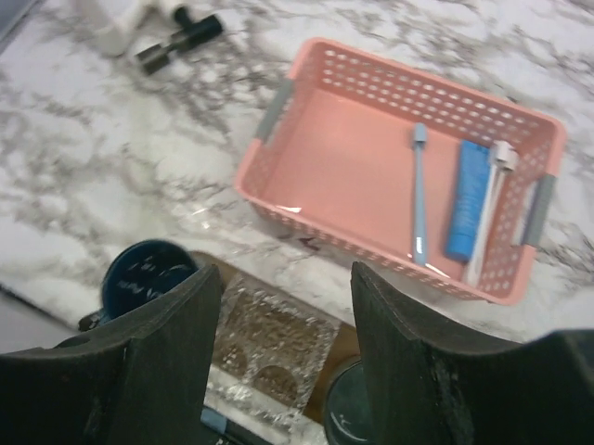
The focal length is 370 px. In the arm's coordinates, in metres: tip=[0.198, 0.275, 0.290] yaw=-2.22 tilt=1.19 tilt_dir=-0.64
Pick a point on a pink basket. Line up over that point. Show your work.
Pink basket: pixel (327, 171)
Going straight down, the gripper lands at: (301, 310)
Offset right in the picture: about 0.032 m
Offset up in the picture: about 0.178 m
Picture right, in the arm's axes = (cos(yaw), sin(yaw)) = (cos(-2.22), sin(-2.22)) = (-0.605, -0.797)
Picture up, in the arm's axes = (-sin(yaw), cos(yaw)) = (0.797, -0.605)
Move = offset right * picture right + offset up * picture up = 0.032 * (-0.605, -0.797) + 0.178 * (0.797, -0.605) = (0.123, -0.133) m
Goal = tip + move = (0.198, 0.275) + (0.123, -0.133) = (0.321, 0.142) m
Distance to move = sqrt(0.123^2 + (-0.133)^2) = 0.181 m
Lined up to begin with (within 0.02 m)? 0.181 >= 0.02, so no
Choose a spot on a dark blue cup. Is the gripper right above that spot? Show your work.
Dark blue cup: pixel (151, 266)
Going straight down, the gripper lands at: (301, 310)
Offset right in the picture: about -0.148 m
Offset up in the picture: about 0.047 m
Picture right, in the arm's axes = (cos(yaw), sin(yaw)) = (cos(-2.22), sin(-2.22)) = (-0.605, -0.797)
Picture up, in the arm's axes = (-sin(yaw), cos(yaw)) = (0.797, -0.605)
Move = offset right * picture right + offset up * picture up = -0.148 * (-0.605, -0.797) + 0.047 * (0.797, -0.605) = (0.127, 0.090) m
Goal = tip + move = (0.198, 0.275) + (0.127, 0.090) = (0.325, 0.365) m
Distance to move = sqrt(0.127^2 + 0.090^2) = 0.156 m
Lined up (within 0.02 m)? 0.156 >= 0.02, so no
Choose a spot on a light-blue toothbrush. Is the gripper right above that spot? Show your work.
Light-blue toothbrush: pixel (419, 235)
Going straight down, the gripper lands at: (301, 310)
Offset right in the picture: about 0.134 m
Offset up in the picture: about 0.089 m
Picture right, in the arm's axes = (cos(yaw), sin(yaw)) = (cos(-2.22), sin(-2.22)) = (-0.605, -0.797)
Picture up, in the arm's axes = (-sin(yaw), cos(yaw)) = (0.797, -0.605)
Move = offset right * picture right + offset up * picture up = 0.134 * (-0.605, -0.797) + 0.089 * (0.797, -0.605) = (-0.010, -0.161) m
Goal = tip + move = (0.198, 0.275) + (-0.010, -0.161) = (0.188, 0.114) m
Distance to move = sqrt((-0.010)^2 + (-0.161)^2) = 0.161 m
Lined up (within 0.02 m)? 0.161 >= 0.02, so no
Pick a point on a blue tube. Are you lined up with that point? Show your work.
Blue tube: pixel (473, 166)
Going straight down, the gripper lands at: (301, 310)
Offset right in the picture: about 0.206 m
Offset up in the picture: about 0.172 m
Picture right, in the arm's axes = (cos(yaw), sin(yaw)) = (cos(-2.22), sin(-2.22)) = (-0.605, -0.797)
Picture up, in the arm's axes = (-sin(yaw), cos(yaw)) = (0.797, -0.605)
Move = offset right * picture right + offset up * picture up = 0.206 * (-0.605, -0.797) + 0.172 * (0.797, -0.605) = (0.012, -0.268) m
Goal = tip + move = (0.198, 0.275) + (0.012, -0.268) = (0.210, 0.007) m
Distance to move = sqrt(0.012^2 + (-0.268)^2) = 0.268 m
Lined up (within 0.02 m)? 0.268 >= 0.02, so no
